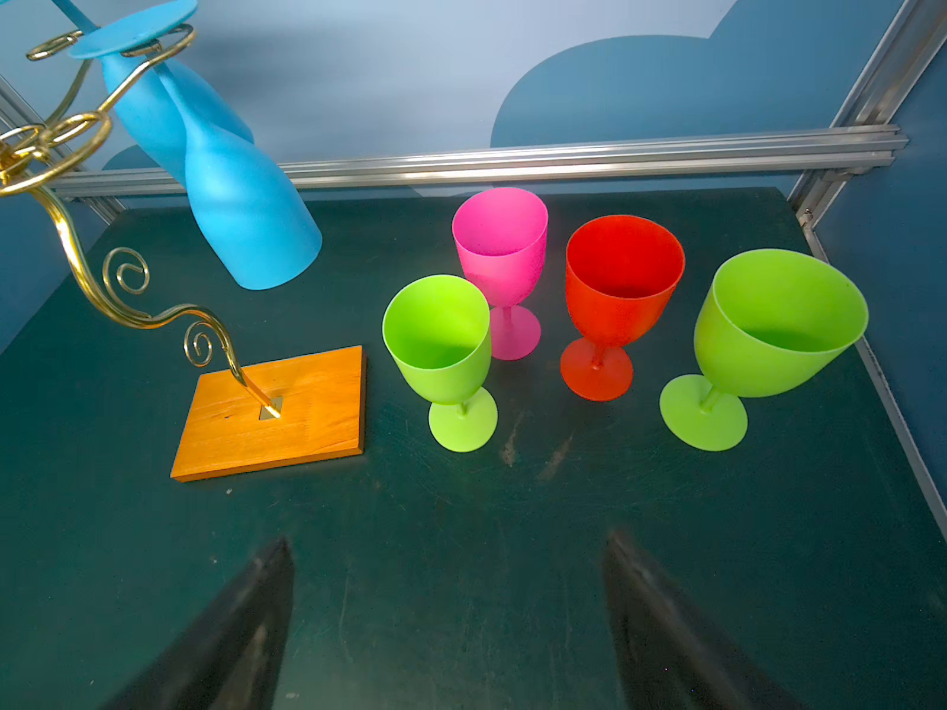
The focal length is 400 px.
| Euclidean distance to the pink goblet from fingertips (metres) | 0.339 |
